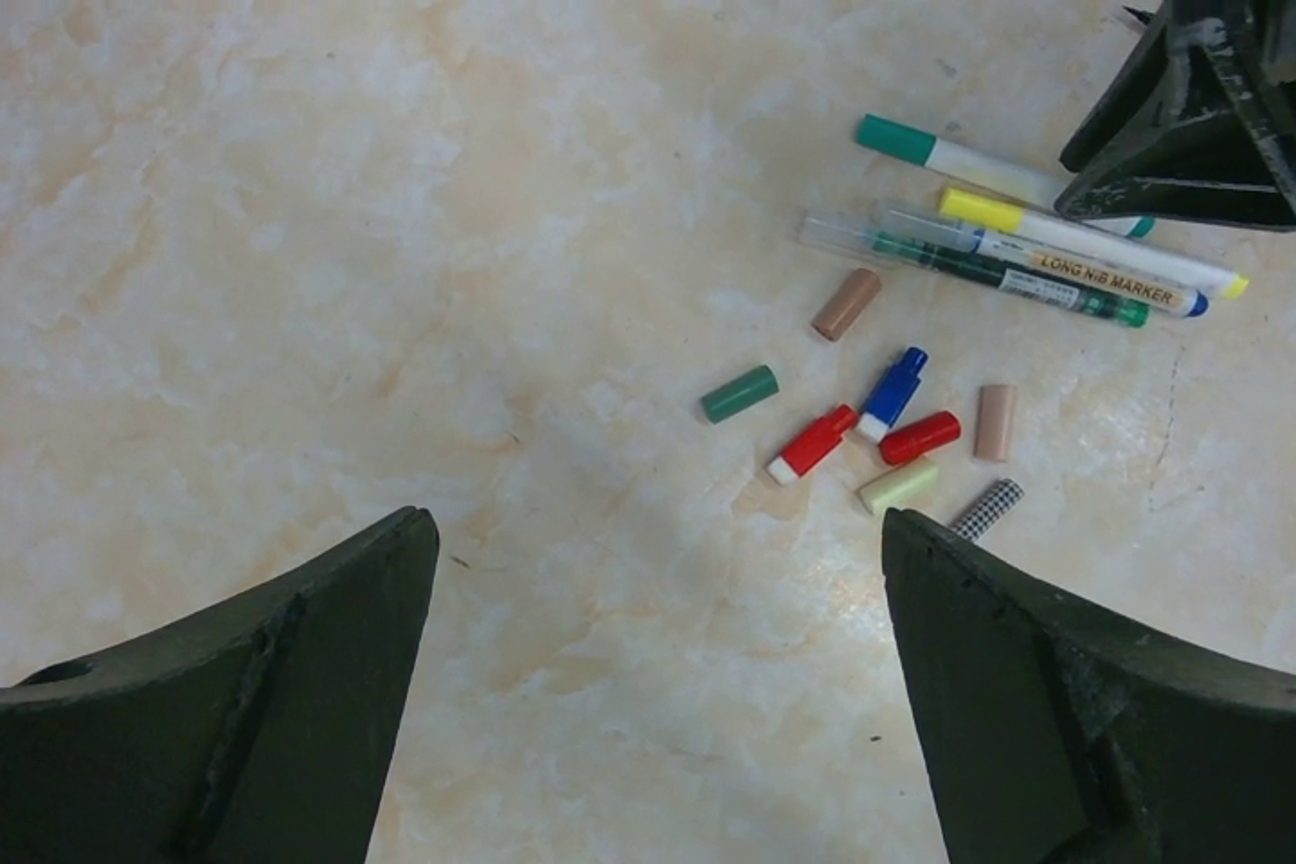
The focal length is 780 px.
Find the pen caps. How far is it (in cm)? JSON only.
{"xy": [920, 436], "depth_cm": 30.7}
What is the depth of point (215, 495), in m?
0.331
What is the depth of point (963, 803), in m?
0.109
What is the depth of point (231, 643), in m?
0.083
